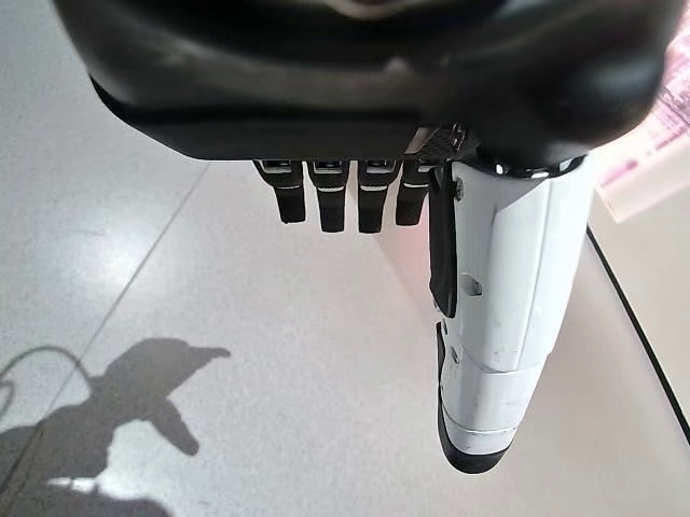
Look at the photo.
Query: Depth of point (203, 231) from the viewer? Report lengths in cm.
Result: Around 63.6 cm.
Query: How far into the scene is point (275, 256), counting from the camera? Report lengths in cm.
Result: Around 69.9 cm.
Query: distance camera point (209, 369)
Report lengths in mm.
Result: Around 533 mm.
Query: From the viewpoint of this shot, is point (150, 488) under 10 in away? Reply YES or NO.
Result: NO.
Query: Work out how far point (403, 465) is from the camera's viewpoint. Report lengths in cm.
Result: Around 64.4 cm.
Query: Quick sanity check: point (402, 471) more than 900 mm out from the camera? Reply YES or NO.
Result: NO.
